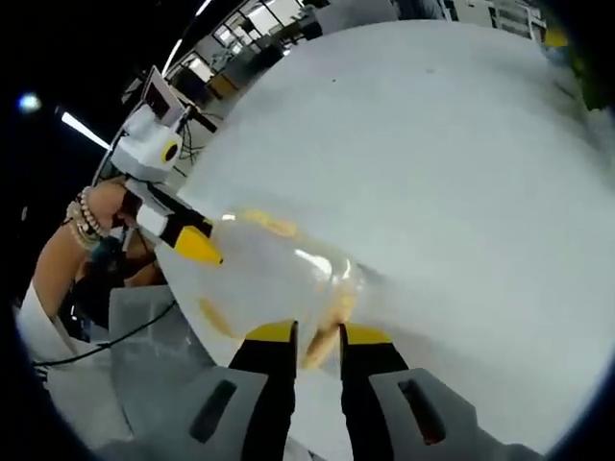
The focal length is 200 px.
> What's the depth of the point at 295,194 in this frame?
That's 28.3 cm.
> depth of the point at 453,301
About 14.4 cm.
> Taking depth into account, what's the distance between the point at 449,259 and the point at 295,194?
approx 21.2 cm
> what depth is the point at 202,392 at
The point at 202,392 sits about 4.4 cm away.
> What is the range offset of the point at 242,80 behind the point at 449,259?
Depth difference is 341.1 cm.
> What depth does the camera see the point at 333,367 at?
That's 17.3 cm.
> Find the distance between the point at 397,312 and the camera.
It's about 16.7 cm away.
> How far do you reckon the point at 397,312 is from the point at 242,80?
Estimated: 536.6 cm.
